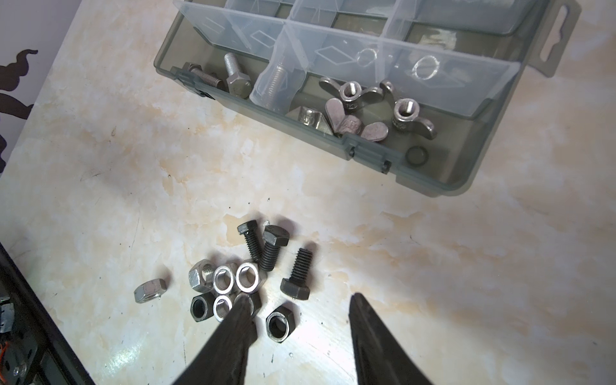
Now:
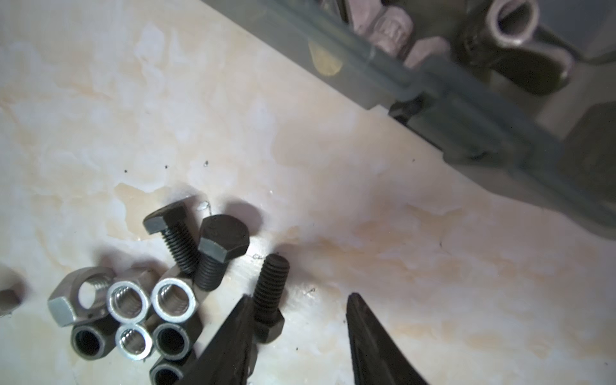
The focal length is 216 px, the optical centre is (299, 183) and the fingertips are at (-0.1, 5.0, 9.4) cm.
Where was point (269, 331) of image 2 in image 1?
[299, 289]
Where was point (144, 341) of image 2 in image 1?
[228, 308]
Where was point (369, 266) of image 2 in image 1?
[364, 255]
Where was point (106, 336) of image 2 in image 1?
[209, 304]
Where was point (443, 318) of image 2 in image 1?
[426, 296]
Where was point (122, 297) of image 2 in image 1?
[220, 277]
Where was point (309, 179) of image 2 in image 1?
[323, 202]
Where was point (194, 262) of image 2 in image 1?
[259, 253]
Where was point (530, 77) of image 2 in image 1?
[425, 132]
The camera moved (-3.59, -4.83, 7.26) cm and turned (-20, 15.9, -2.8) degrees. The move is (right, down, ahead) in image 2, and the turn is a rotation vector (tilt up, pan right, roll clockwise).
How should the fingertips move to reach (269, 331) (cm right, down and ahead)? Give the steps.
Same point in image 1: (299, 289)
Lens distortion: small
Without the rotation = (299, 289) rotated by (20, -15.9, 2.8) degrees = (237, 207)
Parallax in y = 207 − 331 = -124 px
Pixels from centre = 207 − 183 = 24 px
Depth = (focal length × move down − pixels from centre × move ahead) ÷ parallax = (216 × (-4.83) − 24 × 7.26) ÷ (-124) = (-1043.28 − 174.24) ÷ (-124) = -1217.52 ÷ (-124) = 9.8 cm
Right of the camera ≈ -1.4 cm
Down from the camera ≈ 6.3 cm
From the fingertips = (right, down, depth) − fingertips = (-1.4, 6.3, 9.8) − (-0.1, 5.0, 9.4) = (-1.3, 1.3, 0.4) cm
Between the fingers? maybe
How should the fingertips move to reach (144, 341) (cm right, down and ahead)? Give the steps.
Same point in image 1: (228, 308)
Lens distortion: small
Without the rotation = (228, 308) rotated by (20, -15.9, 2.8) degrees = (163, 226)
Parallax in y = 226 − 341 = -115 px
Pixels from centre = 226 − 183 = 43 px
Depth = (focal length × move down − pixels from centre × move ahead) ÷ parallax = (216 × (-4.83) − 43 × 7.26) ÷ (-115) = (-1043.28 − 312.18) ÷ (-115) = -1355.46 ÷ (-115) = 11.8 cm
Right of the camera ≈ -8.5 cm
Down from the camera ≈ 8.1 cm
From the fingertips = (right, down, depth) − fingertips = (-8.5, 8.1, 11.8) − (-0.1, 5.0, 9.4) = (-8.4, 3.1, 2.4) cm
Between the fingers? no
